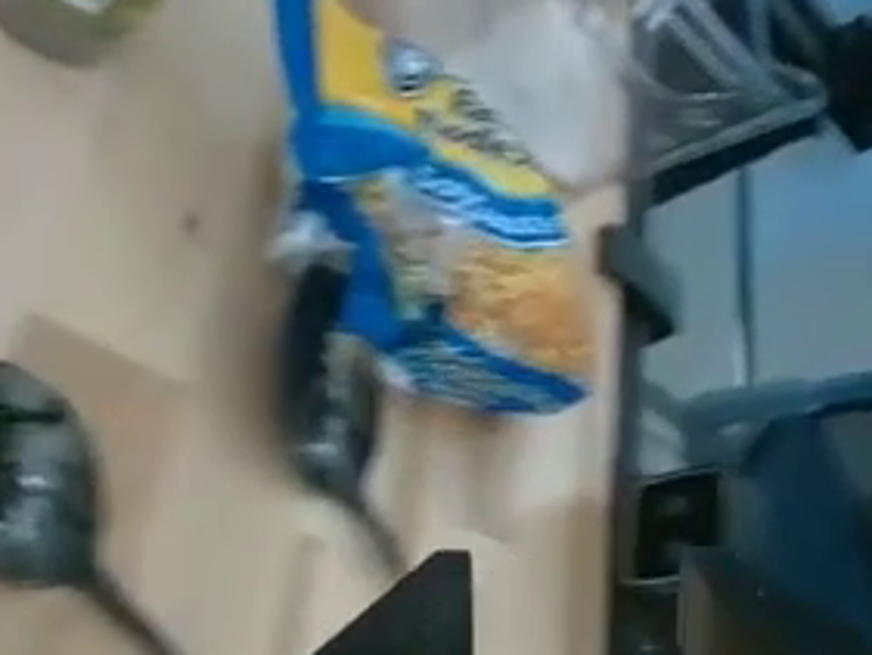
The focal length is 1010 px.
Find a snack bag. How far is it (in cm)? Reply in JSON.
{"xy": [426, 206], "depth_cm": 30.5}
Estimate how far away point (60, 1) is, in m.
0.25
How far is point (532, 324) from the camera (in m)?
0.33
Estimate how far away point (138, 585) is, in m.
0.25
